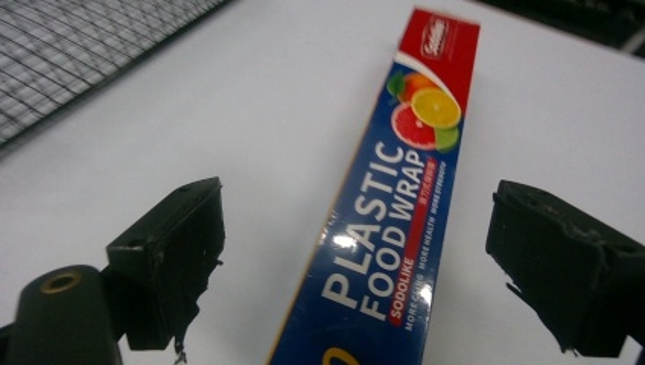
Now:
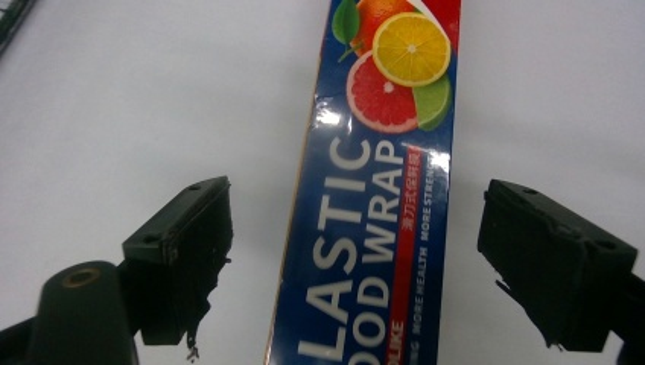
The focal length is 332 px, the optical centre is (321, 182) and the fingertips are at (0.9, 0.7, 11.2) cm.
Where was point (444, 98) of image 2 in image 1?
[454, 137]
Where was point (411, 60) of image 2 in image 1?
[435, 113]
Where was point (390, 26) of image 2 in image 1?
[424, 94]
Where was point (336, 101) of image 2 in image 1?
[384, 123]
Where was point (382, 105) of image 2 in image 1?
[413, 132]
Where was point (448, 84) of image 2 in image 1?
[457, 131]
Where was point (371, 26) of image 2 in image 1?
[412, 90]
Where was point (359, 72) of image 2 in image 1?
[402, 113]
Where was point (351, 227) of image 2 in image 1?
[384, 194]
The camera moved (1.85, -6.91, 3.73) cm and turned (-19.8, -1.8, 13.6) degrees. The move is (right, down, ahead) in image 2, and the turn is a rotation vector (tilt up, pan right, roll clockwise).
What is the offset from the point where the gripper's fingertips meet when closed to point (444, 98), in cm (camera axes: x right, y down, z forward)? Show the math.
Same point in image 1: (454, 137)
Lens distortion: small
Corrected for the turn = (454, 137) rotated by (19.8, 1.8, -13.6) degrees = (454, -30)
Parallax in y = -30 − 98 = -128 px
Pixels from centre = -30 − 182 = -212 px
Depth = (focal length × move down − pixels from centre × move ahead) / parallax = (332 × (-6.91) − (-212) × 3.73) / (-128) = (-2294.12 − (-790.76)) / (-128) = -1503.36 / (-128) = 11.7 cm
Right of the camera = (x − centre x) × depth / focal length = (444 − 321) × 11.7 / 332 = 4.3 cm
Down from the camera = (y − centre y) × depth / focal length = (98 − 182) × 11.7 / 332 = -3.0 cm
Offset = (right, down, depth) − fingertips = (4.3, -3.0, 11.7) − (0.9, 0.7, 11.2) = (3.4, -3.7, 0.5) cm
Between the fingers? no
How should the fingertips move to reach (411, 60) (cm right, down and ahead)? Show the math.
Same point in image 1: (435, 113)
Lens distortion: small
Corrected for the turn = (435, 113) rotated by (19.8, 1.8, -13.6) degrees = (429, -56)
Parallax in y = -56 − 60 = -116 px
Pixels from centre = -56 − 182 = -238 px
Depth = (focal length × move down − pixels from centre × move ahead) / parallax = (332 × (-6.91) − (-238) × 3.73) / (-116) = (-2294.12 − (-887.74)) / (-116) = -1406.38 / (-116) = 12.1 cm
Right of the camera = (x − centre x) × depth / focal length = (411 − 321) × 12.1 / 332 = 3.3 cm
Down from the camera = (y − centre y) × depth / focal length = (60 − 182) × 12.1 / 332 = -4.4 cm
Offset = (right, down, depth) − fingertips = (3.3, -4.4, 12.1) − (0.9, 0.7, 11.2) = (2.4, -5.1, 0.9) cm
Between the fingers? no
